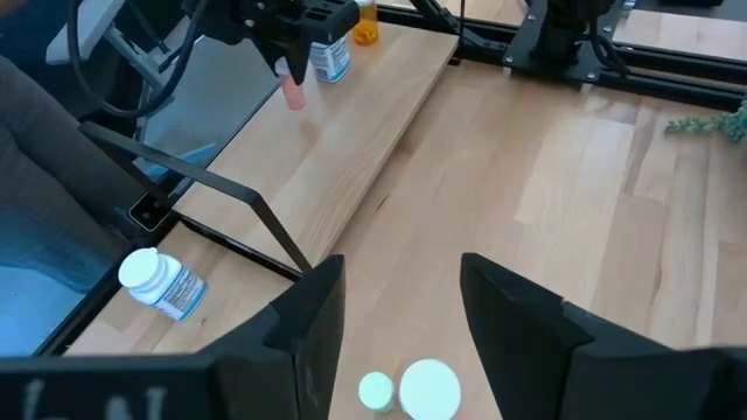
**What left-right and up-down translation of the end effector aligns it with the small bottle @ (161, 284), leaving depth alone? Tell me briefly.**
Just 215 mm to the left and 141 mm down.

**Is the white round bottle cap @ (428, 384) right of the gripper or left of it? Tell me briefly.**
Should be right.

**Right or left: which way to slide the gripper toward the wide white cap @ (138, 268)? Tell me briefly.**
Left, no doubt.

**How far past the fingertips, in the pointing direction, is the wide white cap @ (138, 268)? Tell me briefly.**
About 213 mm along the axis.

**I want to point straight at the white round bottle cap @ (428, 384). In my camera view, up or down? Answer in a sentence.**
Move the hand down.

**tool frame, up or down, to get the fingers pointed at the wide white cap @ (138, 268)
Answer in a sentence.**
In the tool frame, pointing straight at the wide white cap @ (138, 268) requires the gripper to move down.

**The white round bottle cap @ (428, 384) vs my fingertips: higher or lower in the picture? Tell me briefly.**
In the picture, the white round bottle cap @ (428, 384) appears lower than the fingertips.

